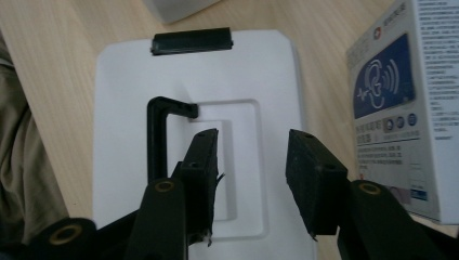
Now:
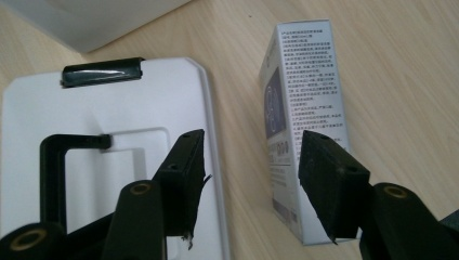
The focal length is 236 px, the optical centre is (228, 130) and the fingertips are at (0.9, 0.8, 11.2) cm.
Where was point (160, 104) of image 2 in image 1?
[251, 76]
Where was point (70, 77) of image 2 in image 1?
[161, 45]
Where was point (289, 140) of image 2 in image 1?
[421, 111]
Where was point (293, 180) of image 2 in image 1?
[425, 154]
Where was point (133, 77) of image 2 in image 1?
[224, 47]
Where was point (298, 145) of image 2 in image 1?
[435, 116]
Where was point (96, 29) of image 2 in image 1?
out of view
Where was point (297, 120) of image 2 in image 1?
[434, 89]
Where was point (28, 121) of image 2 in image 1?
[120, 86]
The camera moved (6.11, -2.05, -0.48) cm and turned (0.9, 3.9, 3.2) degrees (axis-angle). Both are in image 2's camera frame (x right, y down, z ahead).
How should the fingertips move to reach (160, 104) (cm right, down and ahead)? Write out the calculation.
Match in image 1: (251, 76)
Lens distortion: small
Without the rotation = (251, 76) rotated by (-0.9, -3.9, -3.2) degrees = (232, 79)
Disparity in x = 232 - 160 = 72 px
Pixels from centre = 232 - 228 = 4 px
Depth = (focal length · move right - pixels from centre · move ahead) / disparity = (236 · 6.11 - 4 · (-0.48)) / 72 = (1441.96 - (-1.92)) / 72 = 1443.88 / 72 = 20.1 cm
Right of the camera = (x - centre x) · depth / focal length = (160 - 228) · 20.1 / 236 = -5.8 cm
Down from the camera = (y - centre y) · depth / focal length = (104 - 130) · 20.1 / 236 = -2.2 cm
From the fingertips = (right, down, depth) - fingertips = (-5.8, -2.2, 20.1) - (0.9, 0.8, 11.2) = (-6.7, -3.0, 8.9) cm
If I closed now, would that point be between the fingertips? no
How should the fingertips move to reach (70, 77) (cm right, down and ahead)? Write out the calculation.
Match in image 1: (161, 45)
Lens distortion: small
Without the rotation = (161, 45) rotated by (-0.9, -3.9, -3.2) degrees = (139, 52)
Disparity in x = 139 - 70 = 69 px
Pixels from centre = 139 - 228 = -89 px
Depth = (focal length · move right - pixels from centre · move ahead) / disparity = (236 · 6.11 - (-89) · (-0.48)) / 69 = (1441.96 - 42.72) / 69 = 1399.24 / 69 = 20.3 cm
Right of the camera = (x - centre x) · depth / focal length = (70 - 228) · 20.3 / 236 = -13.6 cm
Down from the camera = (y - centre y) · depth / focal length = (77 - 130) · 20.3 / 236 = -4.6 cm
From the fingertips = (right, down, depth) - fingertips = (-13.6, -4.6, 20.3) - (0.9, 0.8, 11.2) = (-14.5, -5.4, 9.1) cm
If I closed now, would that point be between the fingertips? no
